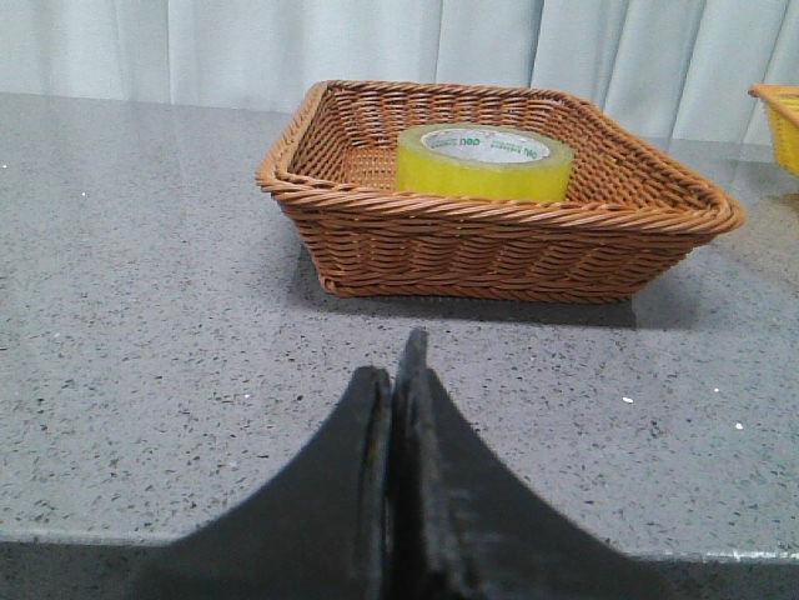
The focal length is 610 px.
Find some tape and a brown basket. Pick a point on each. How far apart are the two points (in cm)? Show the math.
Tape: pixel (447, 159), depth ≈ 35.0 cm
Brown basket: pixel (637, 211), depth ≈ 28.3 cm
Gap in the image plane ≈ 9.0 cm
Depth gap = 35.0 - 28.3 = 6.7 cm
Total distance = √(gap in the image plane² + depth gap²) = √(9.0² + 6.7²) = 11.2 cm
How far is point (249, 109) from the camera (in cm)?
75.0
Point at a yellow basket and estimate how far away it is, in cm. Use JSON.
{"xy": [780, 99], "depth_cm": 60.6}
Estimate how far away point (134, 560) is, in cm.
18.3
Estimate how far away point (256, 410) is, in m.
0.24
